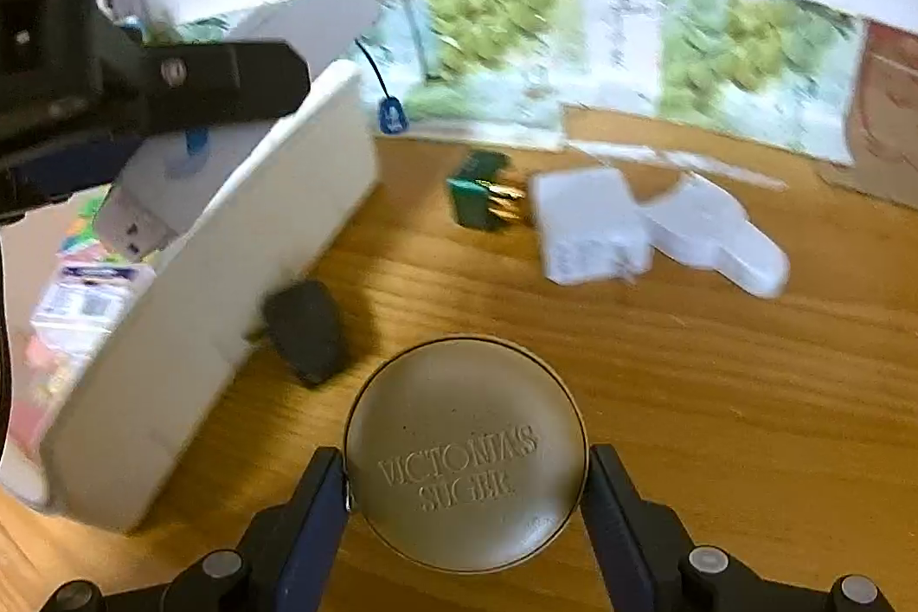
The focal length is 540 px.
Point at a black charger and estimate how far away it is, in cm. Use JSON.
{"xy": [308, 332], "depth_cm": 25.7}
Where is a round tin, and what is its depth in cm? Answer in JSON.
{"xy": [465, 455], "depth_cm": 10.6}
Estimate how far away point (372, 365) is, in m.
0.267
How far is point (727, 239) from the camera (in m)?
0.257
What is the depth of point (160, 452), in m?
0.230
